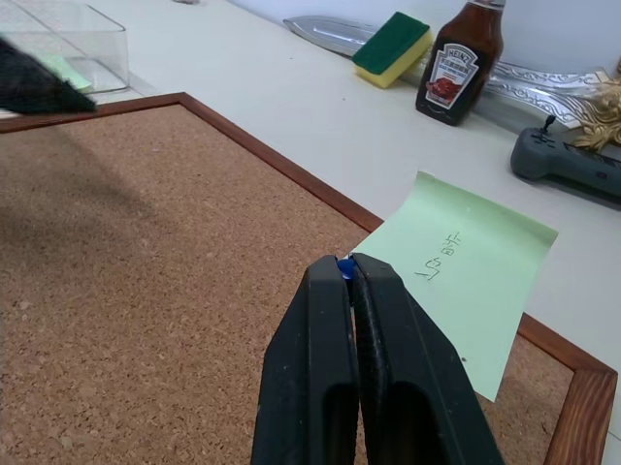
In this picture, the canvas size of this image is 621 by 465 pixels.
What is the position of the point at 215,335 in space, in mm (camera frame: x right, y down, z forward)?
(-41, 46, 171)

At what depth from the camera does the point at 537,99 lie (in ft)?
1.50

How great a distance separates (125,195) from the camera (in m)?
0.23

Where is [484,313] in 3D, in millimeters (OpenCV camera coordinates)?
(61, 27, 129)

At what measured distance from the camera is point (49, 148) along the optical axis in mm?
256

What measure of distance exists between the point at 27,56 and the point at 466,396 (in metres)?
0.20

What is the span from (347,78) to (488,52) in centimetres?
18.5

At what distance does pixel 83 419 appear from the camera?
13.3 cm

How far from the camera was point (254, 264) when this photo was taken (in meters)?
0.21

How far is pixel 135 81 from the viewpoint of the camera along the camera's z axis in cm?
38.7

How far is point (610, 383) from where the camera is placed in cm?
19.2

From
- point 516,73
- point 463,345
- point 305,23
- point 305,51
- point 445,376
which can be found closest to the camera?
point 445,376

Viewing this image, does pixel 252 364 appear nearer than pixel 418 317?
No

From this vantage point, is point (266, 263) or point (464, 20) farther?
point (464, 20)

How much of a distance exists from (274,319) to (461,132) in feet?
1.25

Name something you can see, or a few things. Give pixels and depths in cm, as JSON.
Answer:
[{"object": "tiny blue pushpin", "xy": [344, 267], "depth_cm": 9.3}]

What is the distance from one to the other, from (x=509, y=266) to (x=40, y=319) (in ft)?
0.62

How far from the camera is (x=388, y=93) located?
520 mm
